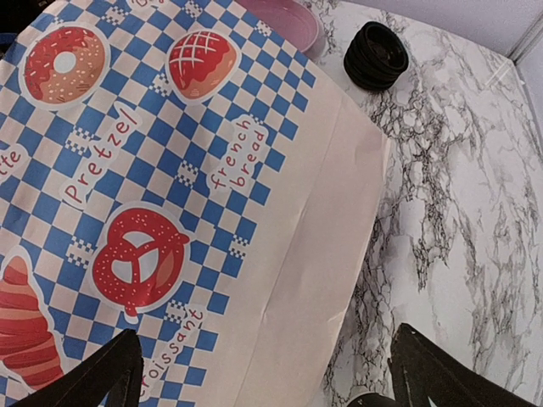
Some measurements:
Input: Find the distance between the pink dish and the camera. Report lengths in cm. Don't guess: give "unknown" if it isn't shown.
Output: 46.0
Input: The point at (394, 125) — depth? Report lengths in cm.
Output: 40.1
